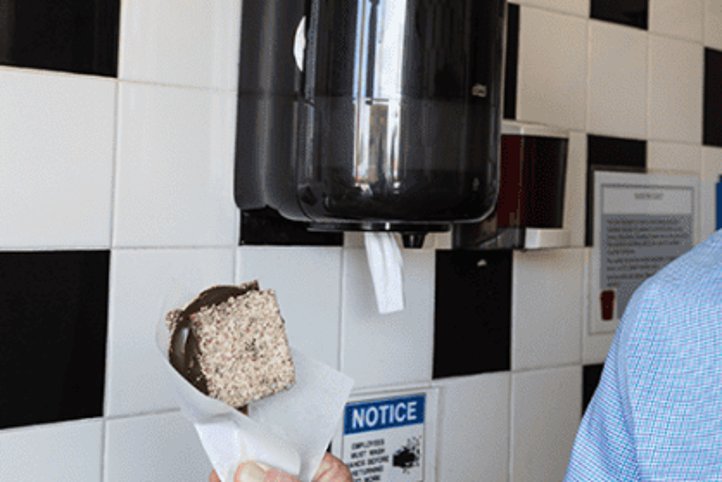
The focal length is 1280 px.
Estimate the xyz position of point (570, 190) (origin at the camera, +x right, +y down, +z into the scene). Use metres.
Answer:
(0.35, -0.08, 2.12)

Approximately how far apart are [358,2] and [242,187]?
0.28 metres

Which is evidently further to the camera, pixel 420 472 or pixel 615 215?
pixel 615 215

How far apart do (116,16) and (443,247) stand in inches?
22.7

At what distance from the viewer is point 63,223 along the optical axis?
1.44 metres

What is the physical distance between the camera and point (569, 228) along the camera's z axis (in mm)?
2068

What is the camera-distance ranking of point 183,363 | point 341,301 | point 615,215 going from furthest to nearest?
point 615,215, point 341,301, point 183,363

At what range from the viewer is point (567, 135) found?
195cm

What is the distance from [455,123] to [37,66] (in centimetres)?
46

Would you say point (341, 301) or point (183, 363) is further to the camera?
point (341, 301)

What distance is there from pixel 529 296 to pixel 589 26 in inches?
19.1

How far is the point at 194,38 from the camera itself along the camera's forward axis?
156cm

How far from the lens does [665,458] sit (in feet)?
3.81

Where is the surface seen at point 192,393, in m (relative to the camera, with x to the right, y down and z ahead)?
(-0.12, 0.11, 0.95)

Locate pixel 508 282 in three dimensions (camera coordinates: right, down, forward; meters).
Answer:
(0.24, 0.07, 2.03)

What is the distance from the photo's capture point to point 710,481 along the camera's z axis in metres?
1.12

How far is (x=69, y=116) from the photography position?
1.44m

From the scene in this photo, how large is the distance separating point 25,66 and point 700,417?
0.79 meters

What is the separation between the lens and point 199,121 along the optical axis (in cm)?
156

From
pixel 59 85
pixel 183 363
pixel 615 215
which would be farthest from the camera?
pixel 615 215

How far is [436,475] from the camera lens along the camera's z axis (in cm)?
190

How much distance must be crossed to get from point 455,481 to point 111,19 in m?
0.87
